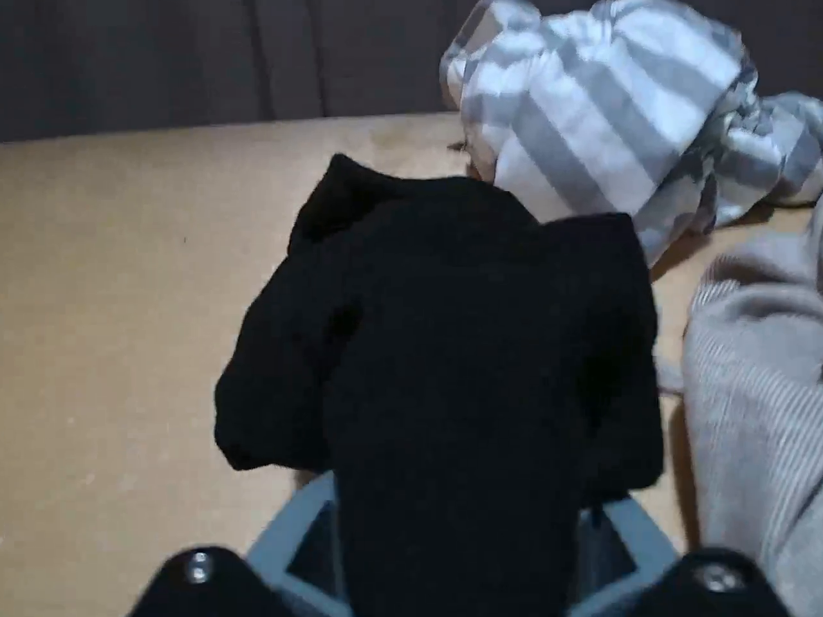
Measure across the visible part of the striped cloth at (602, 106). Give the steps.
Actual span ≈ 20.3 cm
Endpoints: (459, 33), (790, 203)
Span in the image = √((790 - 459)² + (203 - 33)²) = 372 px
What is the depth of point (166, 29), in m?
0.86
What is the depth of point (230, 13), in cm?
85.9
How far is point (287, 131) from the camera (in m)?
0.43
